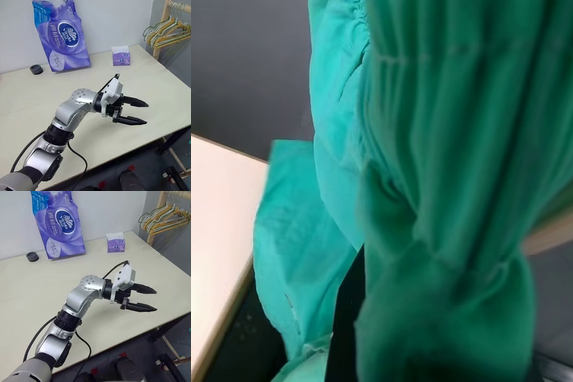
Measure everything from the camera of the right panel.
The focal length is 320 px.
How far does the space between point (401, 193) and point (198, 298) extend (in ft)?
0.89

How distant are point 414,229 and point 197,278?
275 millimetres

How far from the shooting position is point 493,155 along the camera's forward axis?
6.0 cm

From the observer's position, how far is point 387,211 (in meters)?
0.07

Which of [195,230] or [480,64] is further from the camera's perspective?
[195,230]

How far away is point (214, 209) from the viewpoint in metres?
0.29

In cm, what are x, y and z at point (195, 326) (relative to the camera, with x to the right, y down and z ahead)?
(-15.6, 11.4, 25.8)

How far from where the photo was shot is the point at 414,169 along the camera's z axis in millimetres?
65

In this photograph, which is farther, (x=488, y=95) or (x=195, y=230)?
(x=195, y=230)

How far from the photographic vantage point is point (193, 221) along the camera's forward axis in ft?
0.95

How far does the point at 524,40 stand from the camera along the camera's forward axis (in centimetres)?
5.5

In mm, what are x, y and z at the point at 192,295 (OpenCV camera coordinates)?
(-163, 90, 266)

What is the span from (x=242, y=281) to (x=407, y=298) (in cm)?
25.6

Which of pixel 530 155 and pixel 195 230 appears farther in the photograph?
pixel 195 230

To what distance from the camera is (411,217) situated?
66 mm

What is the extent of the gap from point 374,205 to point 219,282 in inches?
10.11

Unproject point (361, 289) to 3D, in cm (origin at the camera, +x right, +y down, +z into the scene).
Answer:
(-0.4, 2.1, 6.6)

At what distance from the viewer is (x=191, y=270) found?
0.27 meters

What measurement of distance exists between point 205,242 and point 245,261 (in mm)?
44

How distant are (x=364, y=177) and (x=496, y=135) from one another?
29 millimetres

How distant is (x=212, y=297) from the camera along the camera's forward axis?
0.27 meters
